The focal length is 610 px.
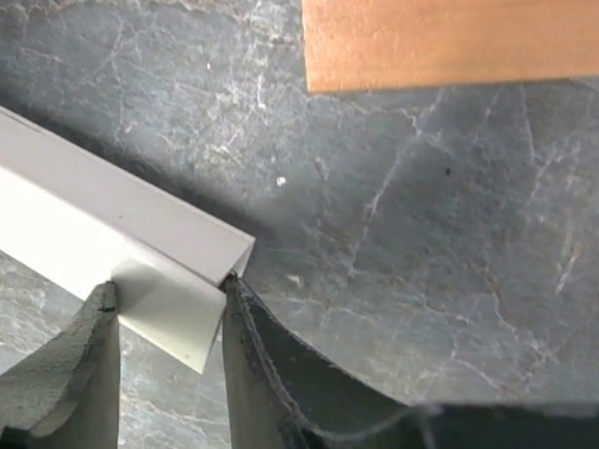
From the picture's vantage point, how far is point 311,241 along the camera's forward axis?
0.16m

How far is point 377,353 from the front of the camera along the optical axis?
16.1cm

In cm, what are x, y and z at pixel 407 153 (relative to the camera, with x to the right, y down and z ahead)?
(2.4, -1.6, 14.4)

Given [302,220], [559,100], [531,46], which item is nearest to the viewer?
[531,46]

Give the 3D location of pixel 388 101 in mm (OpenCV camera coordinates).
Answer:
(19, -28, 142)

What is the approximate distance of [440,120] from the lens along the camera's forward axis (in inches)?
5.54

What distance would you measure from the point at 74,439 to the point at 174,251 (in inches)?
2.96

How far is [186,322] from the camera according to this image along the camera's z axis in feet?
0.46

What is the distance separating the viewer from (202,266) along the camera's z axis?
13.7 cm

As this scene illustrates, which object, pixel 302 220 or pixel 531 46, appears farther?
pixel 302 220

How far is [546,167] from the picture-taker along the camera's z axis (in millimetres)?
138

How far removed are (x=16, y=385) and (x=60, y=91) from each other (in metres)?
0.11

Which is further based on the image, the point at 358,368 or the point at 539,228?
the point at 358,368

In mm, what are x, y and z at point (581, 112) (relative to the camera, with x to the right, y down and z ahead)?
(55, -23, 134)

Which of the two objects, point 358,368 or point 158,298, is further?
point 358,368

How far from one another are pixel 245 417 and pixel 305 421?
0.106 feet

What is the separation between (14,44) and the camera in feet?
0.53

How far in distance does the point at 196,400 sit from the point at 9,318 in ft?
0.24

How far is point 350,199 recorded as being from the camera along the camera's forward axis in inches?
5.95

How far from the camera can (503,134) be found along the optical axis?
0.14m

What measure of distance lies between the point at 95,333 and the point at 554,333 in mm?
103

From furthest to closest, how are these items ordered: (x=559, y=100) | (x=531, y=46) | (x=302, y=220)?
(x=302, y=220) > (x=559, y=100) > (x=531, y=46)
